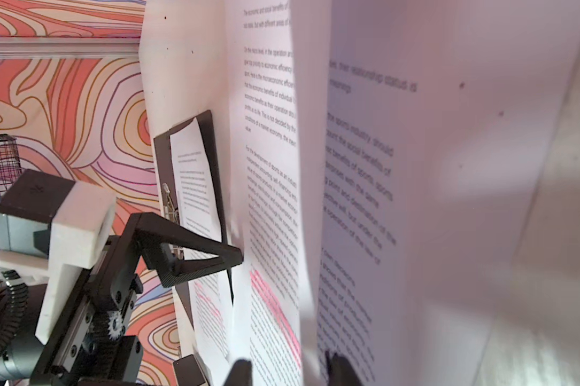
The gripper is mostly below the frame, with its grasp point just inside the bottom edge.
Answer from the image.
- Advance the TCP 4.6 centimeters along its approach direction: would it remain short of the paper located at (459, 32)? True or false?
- false
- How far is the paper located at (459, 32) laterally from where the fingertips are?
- right: 0.044 meters
